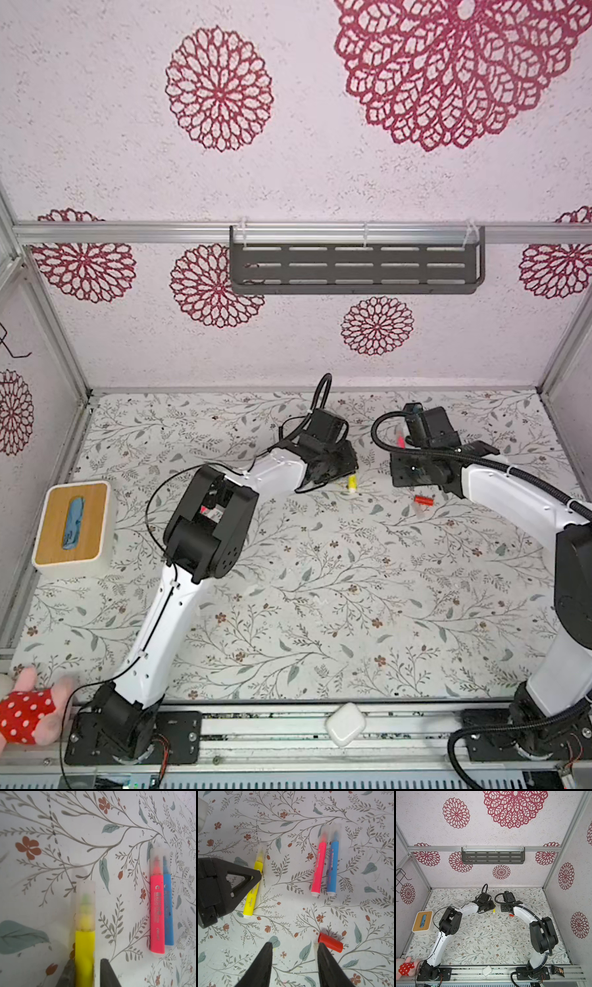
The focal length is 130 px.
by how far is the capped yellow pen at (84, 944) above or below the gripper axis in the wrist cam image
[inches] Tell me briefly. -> Shift 0.7 inches up to line up.
